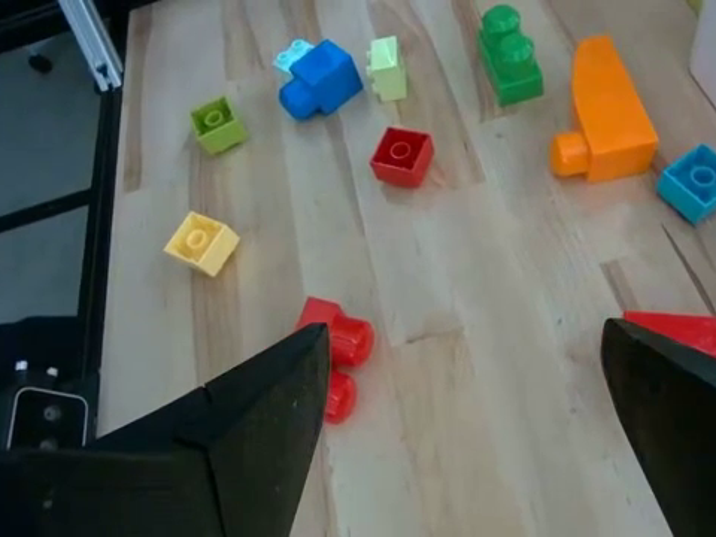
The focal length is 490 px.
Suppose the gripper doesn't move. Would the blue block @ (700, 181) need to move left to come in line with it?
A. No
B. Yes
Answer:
B
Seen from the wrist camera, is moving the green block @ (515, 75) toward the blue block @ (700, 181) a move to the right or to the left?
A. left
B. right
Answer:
B
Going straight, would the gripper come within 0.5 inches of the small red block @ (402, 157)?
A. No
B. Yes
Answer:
A
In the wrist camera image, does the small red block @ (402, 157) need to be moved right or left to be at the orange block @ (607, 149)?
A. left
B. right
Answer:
B
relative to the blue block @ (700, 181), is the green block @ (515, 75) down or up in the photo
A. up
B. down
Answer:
A
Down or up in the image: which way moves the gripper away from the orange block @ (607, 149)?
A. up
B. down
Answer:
B
